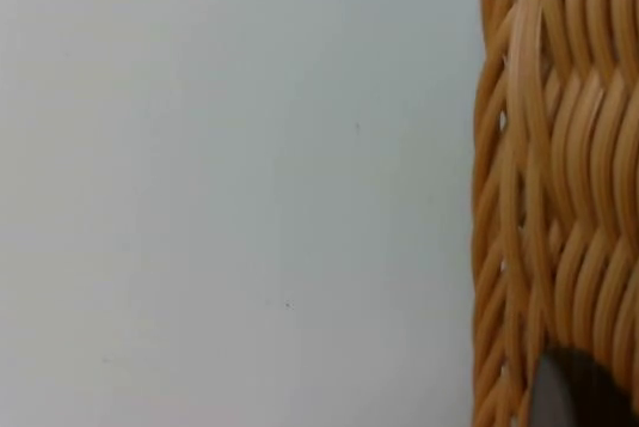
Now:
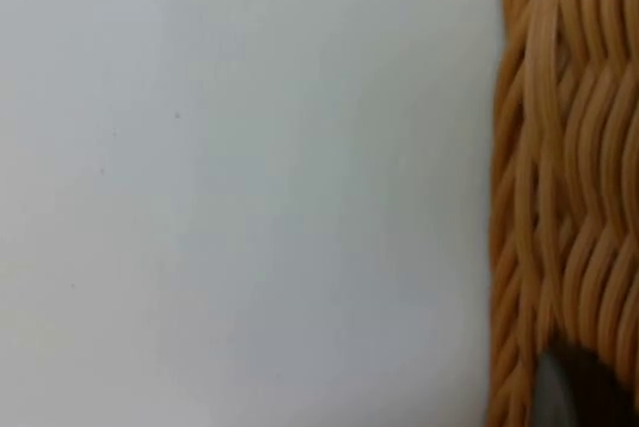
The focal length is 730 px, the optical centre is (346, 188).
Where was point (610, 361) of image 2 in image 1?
on the gripper
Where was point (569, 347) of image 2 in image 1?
on the gripper
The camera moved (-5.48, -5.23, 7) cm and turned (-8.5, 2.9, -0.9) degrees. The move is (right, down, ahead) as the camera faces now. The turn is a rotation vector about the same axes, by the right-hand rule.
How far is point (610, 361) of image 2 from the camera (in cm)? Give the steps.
Match in image 1: it moves with the camera, so can't triangulate
Depth by eye: about 10.5 cm
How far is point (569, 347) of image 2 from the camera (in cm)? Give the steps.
Match in image 1: it moves with the camera, so can't triangulate
Depth by eye: about 11.5 cm
